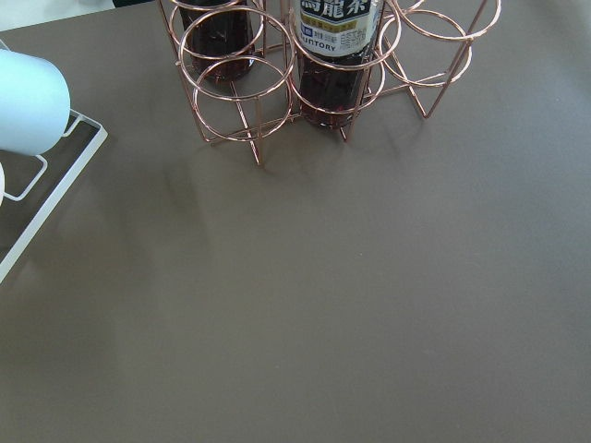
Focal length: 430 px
From the lens, the surface at column 111, row 353 is about 360 mm away.
Relative to the camera, the surface at column 211, row 324 sits at a depth of 370 mm.
The surface at column 379, row 241 appears at a camera distance of 398 mm.
As the crow flies, the surface at column 127, row 361 to the surface at column 55, row 154 is 209 mm.
